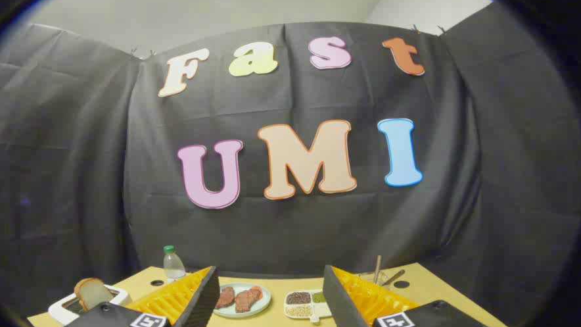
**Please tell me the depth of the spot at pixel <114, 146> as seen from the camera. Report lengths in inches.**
As far as I can tell, the spot at pixel <114, 146> is 33.0 in from the camera.

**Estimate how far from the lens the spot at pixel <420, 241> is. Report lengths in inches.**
The spot at pixel <420, 241> is at a depth of 30.0 in.

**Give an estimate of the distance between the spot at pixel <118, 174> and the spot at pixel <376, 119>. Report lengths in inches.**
distance from the spot at pixel <118, 174> to the spot at pixel <376, 119> is roughly 50.3 in

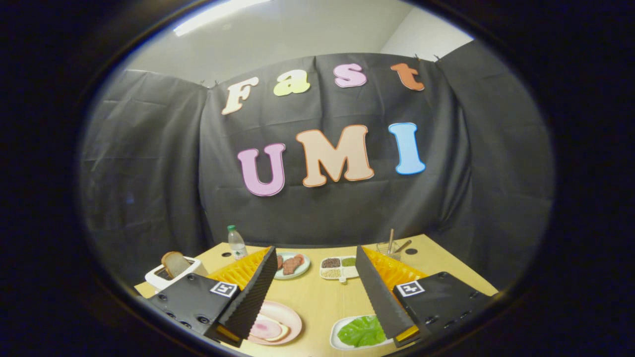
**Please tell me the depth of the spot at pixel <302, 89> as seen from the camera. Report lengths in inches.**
As far as I can tell, the spot at pixel <302, 89> is 32.1 in from the camera.

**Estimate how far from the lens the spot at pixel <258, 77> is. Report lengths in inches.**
The spot at pixel <258, 77> is at a depth of 32.8 in.

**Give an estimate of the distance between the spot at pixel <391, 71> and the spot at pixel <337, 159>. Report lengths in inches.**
distance from the spot at pixel <391, 71> to the spot at pixel <337, 159> is roughly 32.7 in

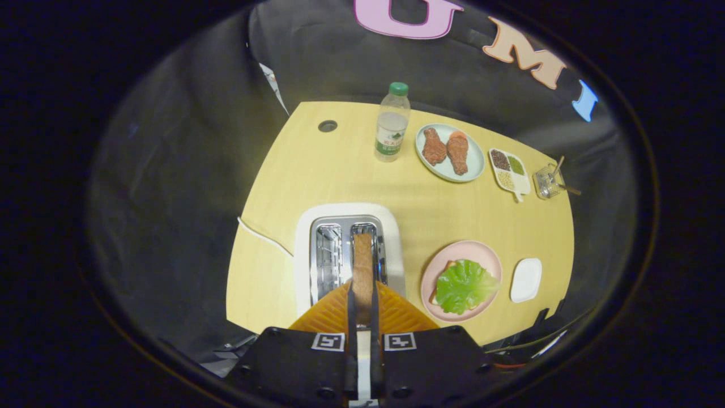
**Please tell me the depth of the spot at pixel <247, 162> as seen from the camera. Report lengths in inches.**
As far as I can tell, the spot at pixel <247, 162> is 23.0 in from the camera.

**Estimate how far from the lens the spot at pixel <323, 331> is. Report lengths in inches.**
The spot at pixel <323, 331> is at a depth of 2.9 in.

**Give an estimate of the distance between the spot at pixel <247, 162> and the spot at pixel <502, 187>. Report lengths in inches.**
distance from the spot at pixel <247, 162> to the spot at pixel <502, 187> is roughly 34.8 in

